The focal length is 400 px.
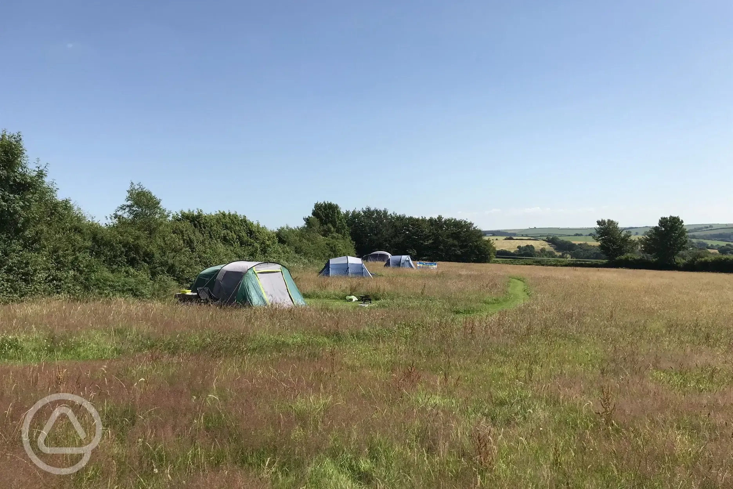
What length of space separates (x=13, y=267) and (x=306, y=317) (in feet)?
32.7

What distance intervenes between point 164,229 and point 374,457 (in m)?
19.1

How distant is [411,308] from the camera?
14781mm

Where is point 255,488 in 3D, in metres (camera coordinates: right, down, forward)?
(-0.92, 2.02, 3.34)

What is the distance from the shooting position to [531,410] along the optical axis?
17.4ft

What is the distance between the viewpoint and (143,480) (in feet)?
11.3

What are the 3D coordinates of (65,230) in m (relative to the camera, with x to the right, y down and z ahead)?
(-11.61, -0.52, 15.55)

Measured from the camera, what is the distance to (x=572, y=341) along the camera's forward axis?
9.62 m

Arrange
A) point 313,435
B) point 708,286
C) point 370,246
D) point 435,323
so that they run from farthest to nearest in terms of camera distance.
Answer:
point 370,246, point 708,286, point 435,323, point 313,435

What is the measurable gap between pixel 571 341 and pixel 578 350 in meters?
0.92

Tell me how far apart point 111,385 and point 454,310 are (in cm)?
1236

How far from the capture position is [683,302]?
17297 mm

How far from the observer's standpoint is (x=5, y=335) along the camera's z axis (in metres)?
7.90

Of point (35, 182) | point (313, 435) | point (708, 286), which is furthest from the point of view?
point (708, 286)

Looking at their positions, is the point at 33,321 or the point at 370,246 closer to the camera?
the point at 33,321

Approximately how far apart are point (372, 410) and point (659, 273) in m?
48.4

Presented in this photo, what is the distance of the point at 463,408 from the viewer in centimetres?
532

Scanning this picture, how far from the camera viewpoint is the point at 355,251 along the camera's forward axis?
68812 millimetres

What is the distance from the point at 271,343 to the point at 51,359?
12.8ft

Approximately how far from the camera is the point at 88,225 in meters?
16.6

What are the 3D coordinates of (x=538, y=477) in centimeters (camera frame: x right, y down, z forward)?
(156, 211, 365)

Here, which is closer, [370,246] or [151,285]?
[151,285]

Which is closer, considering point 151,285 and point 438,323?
point 438,323
